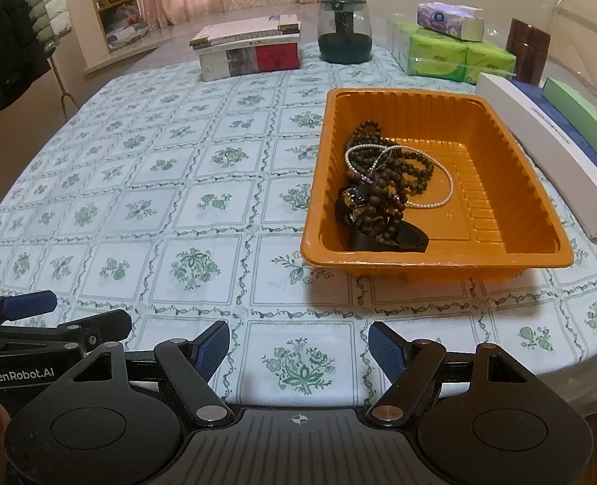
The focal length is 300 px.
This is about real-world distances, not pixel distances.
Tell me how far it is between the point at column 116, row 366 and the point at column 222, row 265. around 0.198 m
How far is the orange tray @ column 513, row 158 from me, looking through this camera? around 0.230 m
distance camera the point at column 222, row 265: around 0.261 m
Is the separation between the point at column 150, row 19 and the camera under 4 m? yes
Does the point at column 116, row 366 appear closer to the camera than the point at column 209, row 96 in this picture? yes
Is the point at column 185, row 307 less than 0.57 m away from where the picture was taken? yes
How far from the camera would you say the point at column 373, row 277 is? around 0.240 m
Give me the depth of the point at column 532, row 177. around 0.202 m
